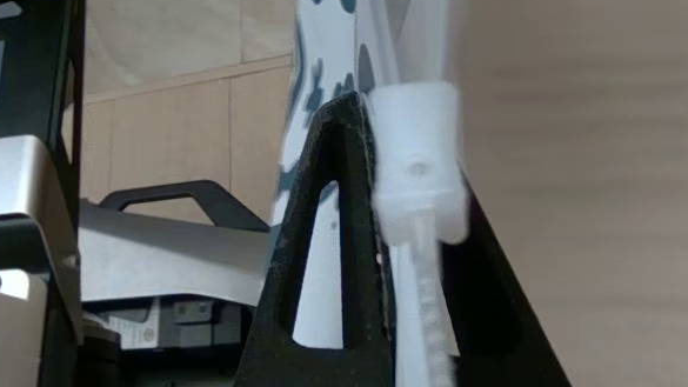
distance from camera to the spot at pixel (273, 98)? Roughly 121.1 centimetres.
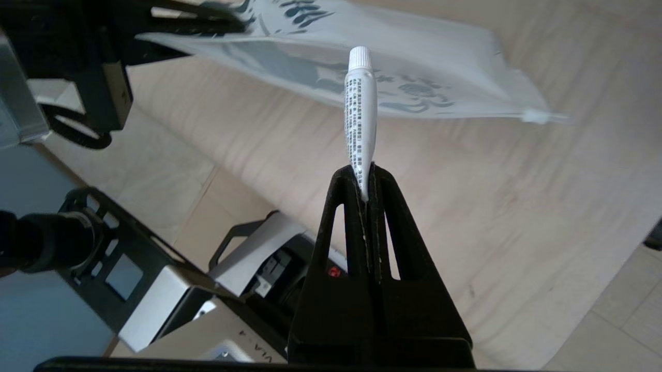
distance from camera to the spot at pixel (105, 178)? Roughly 145.9 centimetres.
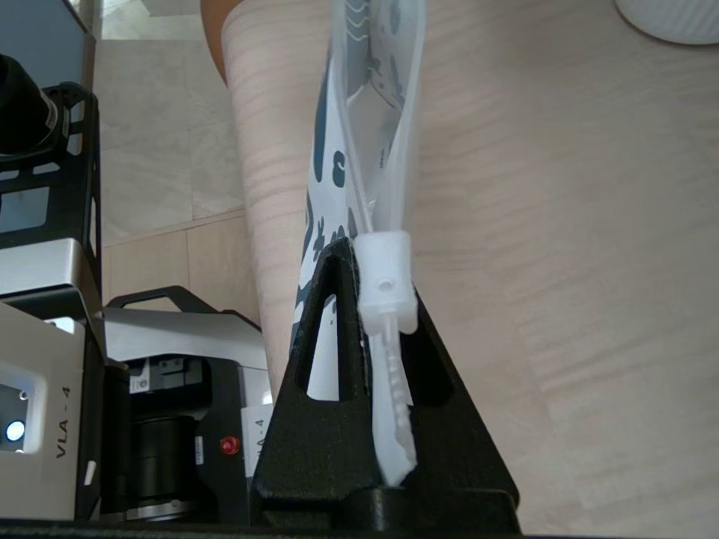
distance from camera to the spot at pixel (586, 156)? Roughly 28.6 centimetres.
